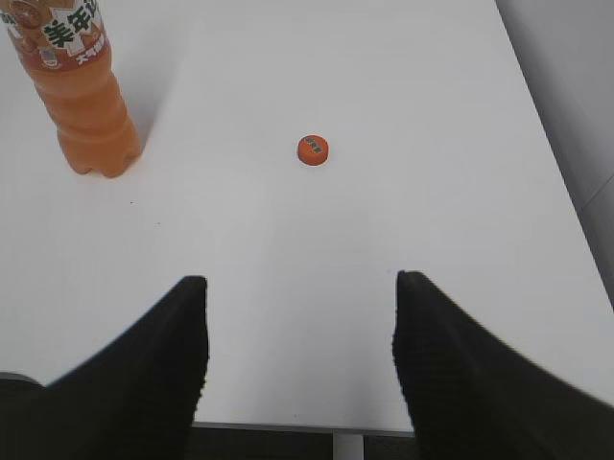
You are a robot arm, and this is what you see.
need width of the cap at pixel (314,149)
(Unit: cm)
approximately 2.8 centimeters
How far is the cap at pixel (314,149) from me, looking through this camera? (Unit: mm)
approximately 423 millimeters
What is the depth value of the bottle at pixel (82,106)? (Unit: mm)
approximately 327 millimeters
